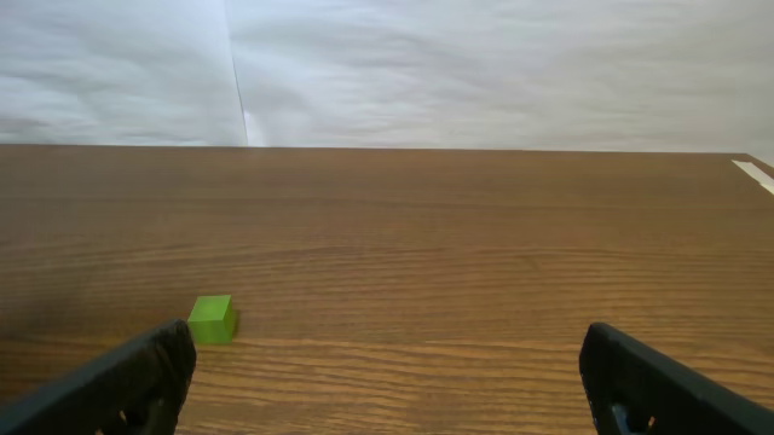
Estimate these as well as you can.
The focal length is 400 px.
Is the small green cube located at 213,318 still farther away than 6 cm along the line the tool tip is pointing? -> Yes.
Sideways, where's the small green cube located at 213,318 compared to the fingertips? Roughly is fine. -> 0.14 m left.
